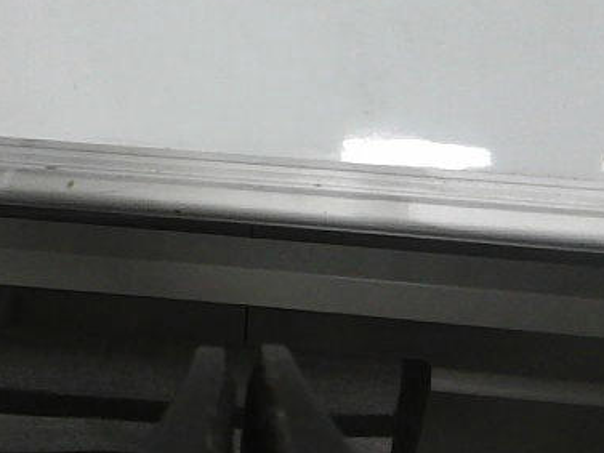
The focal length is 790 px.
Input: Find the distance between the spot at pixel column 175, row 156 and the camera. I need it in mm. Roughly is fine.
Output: 243 millimetres
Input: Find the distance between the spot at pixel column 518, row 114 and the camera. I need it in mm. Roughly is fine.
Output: 243 millimetres
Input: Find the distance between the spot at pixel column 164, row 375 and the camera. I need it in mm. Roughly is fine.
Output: 332 millimetres
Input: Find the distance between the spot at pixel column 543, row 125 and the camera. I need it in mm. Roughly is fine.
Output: 243 millimetres
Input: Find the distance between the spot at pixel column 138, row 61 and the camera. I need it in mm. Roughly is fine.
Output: 243 millimetres
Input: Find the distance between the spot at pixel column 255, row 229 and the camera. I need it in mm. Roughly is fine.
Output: 241 millimetres
